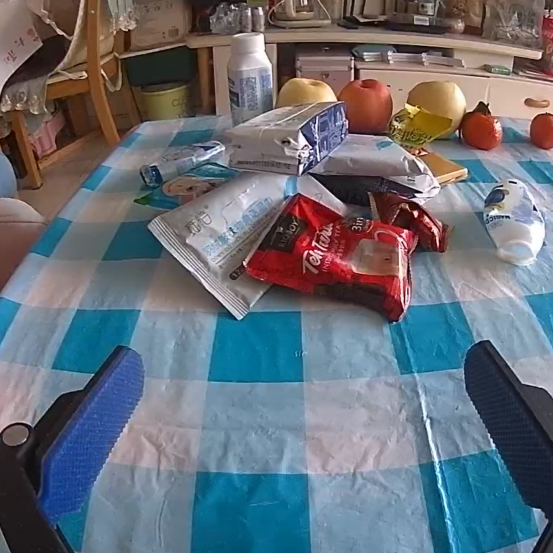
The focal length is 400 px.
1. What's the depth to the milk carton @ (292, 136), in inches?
Its depth is about 9.5 in.
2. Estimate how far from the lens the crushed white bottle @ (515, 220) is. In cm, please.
Its depth is about 29.5 cm.
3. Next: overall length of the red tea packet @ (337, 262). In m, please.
close to 0.106 m
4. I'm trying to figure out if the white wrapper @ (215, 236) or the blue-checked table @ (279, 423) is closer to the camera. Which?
Looks like the blue-checked table.
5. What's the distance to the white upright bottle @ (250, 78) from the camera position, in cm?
About 42.8 cm.
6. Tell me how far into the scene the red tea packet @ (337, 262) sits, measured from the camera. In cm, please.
26.9 cm, roughly.
